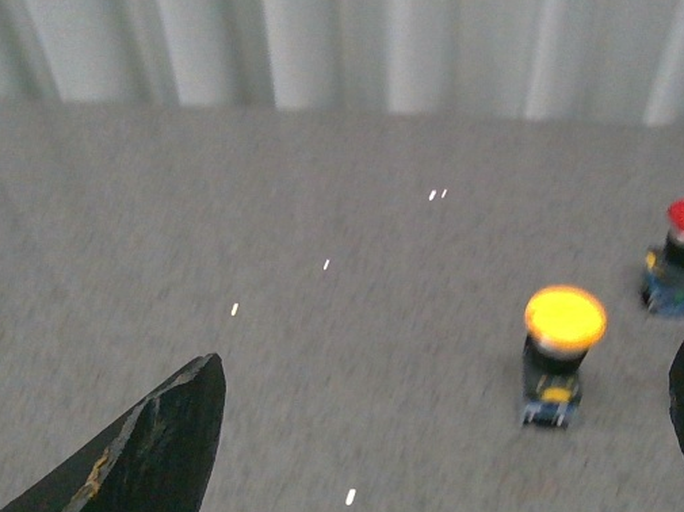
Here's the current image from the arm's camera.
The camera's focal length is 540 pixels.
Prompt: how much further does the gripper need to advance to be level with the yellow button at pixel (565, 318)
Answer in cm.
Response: 13.2 centimetres

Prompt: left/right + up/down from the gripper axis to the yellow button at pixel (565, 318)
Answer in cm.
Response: 7.7 centimetres right, 8.8 centimetres down

